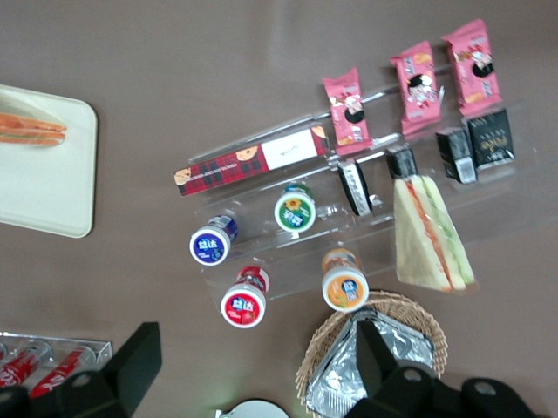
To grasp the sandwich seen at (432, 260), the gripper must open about 7.5 centimeters.
